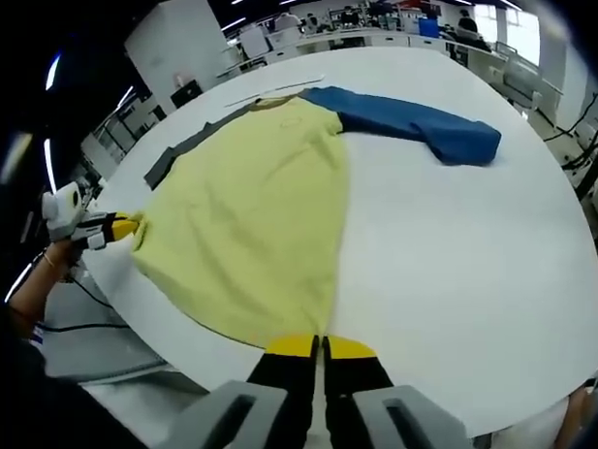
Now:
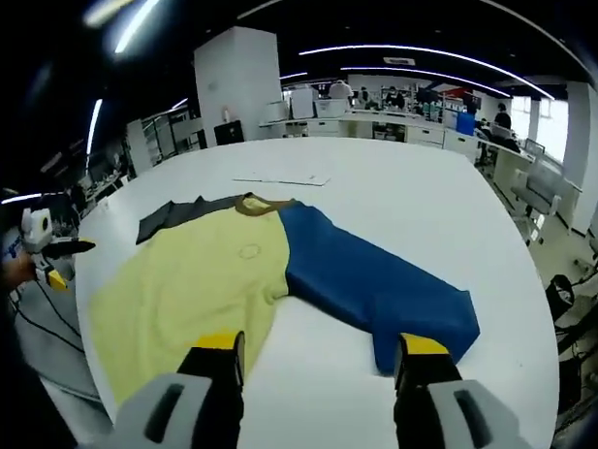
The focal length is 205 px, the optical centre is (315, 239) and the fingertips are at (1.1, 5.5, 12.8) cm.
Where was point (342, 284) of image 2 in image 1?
[387, 116]
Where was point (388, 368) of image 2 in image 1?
[450, 160]
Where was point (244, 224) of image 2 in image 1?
[270, 113]
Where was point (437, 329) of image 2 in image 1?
[472, 134]
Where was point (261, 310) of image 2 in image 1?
[331, 140]
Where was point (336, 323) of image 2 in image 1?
[395, 139]
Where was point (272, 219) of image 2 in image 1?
[296, 102]
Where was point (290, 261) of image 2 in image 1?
[335, 110]
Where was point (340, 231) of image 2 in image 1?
[363, 95]
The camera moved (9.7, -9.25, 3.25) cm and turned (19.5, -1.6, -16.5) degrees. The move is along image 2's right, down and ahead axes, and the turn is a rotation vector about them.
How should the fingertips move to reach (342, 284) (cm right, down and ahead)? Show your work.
In image 1: (387, 116)
Lens distortion: too large to triangulate
Estimated depth ≈ 21.0 cm
Right of the camera = (x - centre x) · depth / focal length = (342 - 315) · 21.0 / 205 = 2.8 cm
Down from the camera = (y - centre y) · depth / focal length = (284 - 239) · 21.0 / 205 = 4.6 cm
From the fingertips = (right, down, depth) - fingertips = (2.8, 4.6, 21.0) - (1.1, 5.5, 12.8) = (1.7, -0.9, 8.2) cm
Between the fingers? no
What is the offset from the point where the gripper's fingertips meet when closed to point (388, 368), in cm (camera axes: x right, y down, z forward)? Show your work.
In image 1: (450, 160)
Lens distortion: too large to triangulate
Estimated depth ≈ 14.0 cm
Right of the camera ≈ 6.1 cm
Down from the camera ≈ 10.8 cm
From the fingertips = (right, down, depth) - fingertips = (6.1, 10.8, 14.0) - (1.1, 5.5, 12.8) = (5.0, 5.3, 1.2) cm
Between the fingers? no
